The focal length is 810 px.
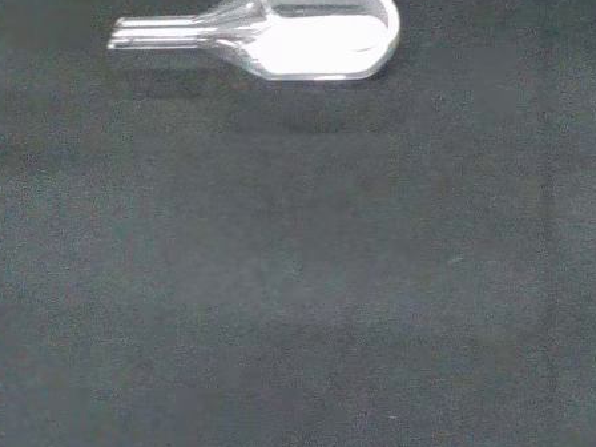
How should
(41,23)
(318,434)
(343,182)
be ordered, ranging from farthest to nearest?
(41,23) → (343,182) → (318,434)

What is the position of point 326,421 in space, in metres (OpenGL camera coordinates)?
(0.008, -0.057, -0.236)

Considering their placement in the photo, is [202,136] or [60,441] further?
[202,136]

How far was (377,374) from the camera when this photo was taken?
0.240 meters

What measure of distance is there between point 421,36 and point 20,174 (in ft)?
0.500

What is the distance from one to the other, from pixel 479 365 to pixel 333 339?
1.74 inches

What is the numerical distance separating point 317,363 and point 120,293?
70 millimetres

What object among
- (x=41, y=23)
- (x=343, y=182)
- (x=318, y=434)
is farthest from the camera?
(x=41, y=23)

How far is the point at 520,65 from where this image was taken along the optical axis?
0.915 feet

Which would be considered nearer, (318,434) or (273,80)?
(318,434)

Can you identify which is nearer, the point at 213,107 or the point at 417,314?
the point at 417,314

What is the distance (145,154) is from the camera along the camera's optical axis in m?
0.292

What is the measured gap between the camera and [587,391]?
22.5 centimetres

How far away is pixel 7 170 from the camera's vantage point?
0.300 m

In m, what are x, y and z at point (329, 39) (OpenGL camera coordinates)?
(0.011, 0.067, -0.292)

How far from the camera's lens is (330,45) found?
29.1 centimetres

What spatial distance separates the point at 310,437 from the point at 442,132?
10.9 cm

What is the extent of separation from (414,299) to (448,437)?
42 millimetres

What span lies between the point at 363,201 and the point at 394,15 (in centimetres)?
6.8

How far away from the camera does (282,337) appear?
0.251m

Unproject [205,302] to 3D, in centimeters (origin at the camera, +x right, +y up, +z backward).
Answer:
(-2.9, -2.5, -26.1)

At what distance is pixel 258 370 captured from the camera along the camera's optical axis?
0.812 feet

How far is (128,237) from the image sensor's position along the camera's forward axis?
27.8cm
